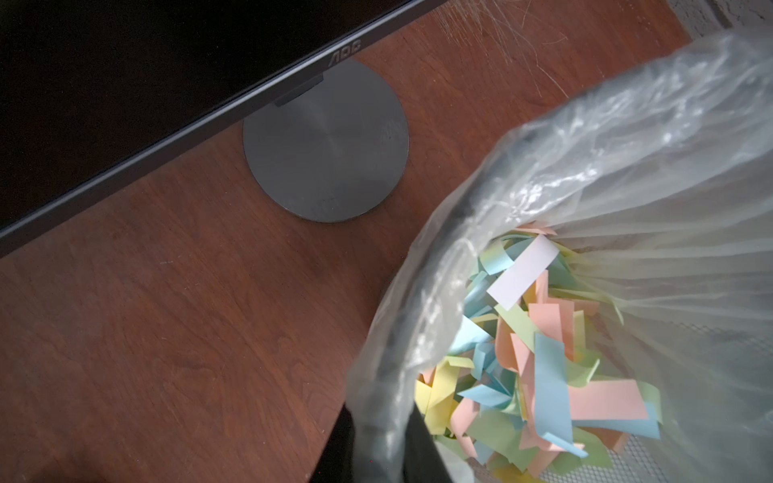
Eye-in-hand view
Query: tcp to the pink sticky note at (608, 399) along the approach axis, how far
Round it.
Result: I'd say 4 cm.
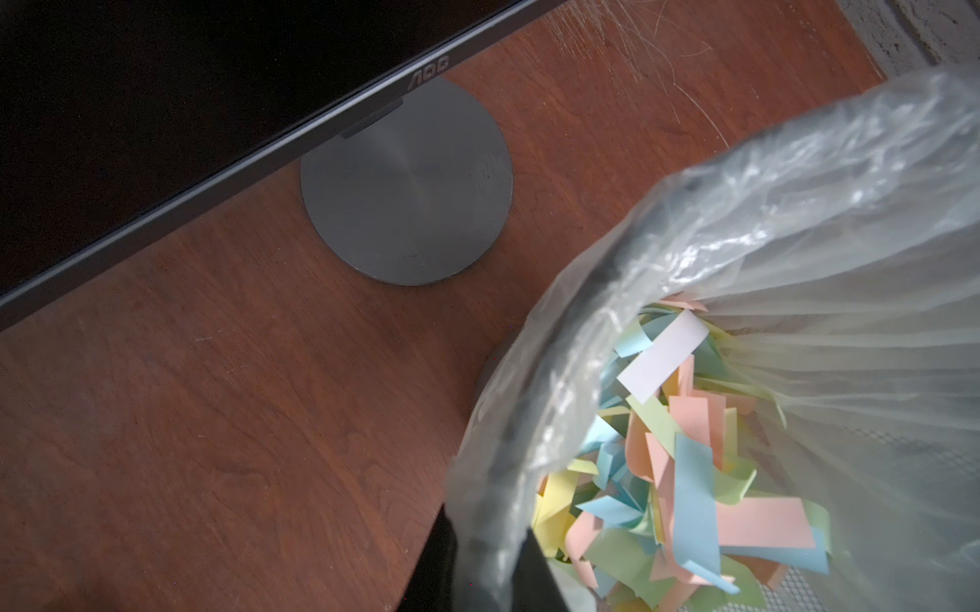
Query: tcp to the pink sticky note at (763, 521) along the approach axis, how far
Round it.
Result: I'd say 4 cm.
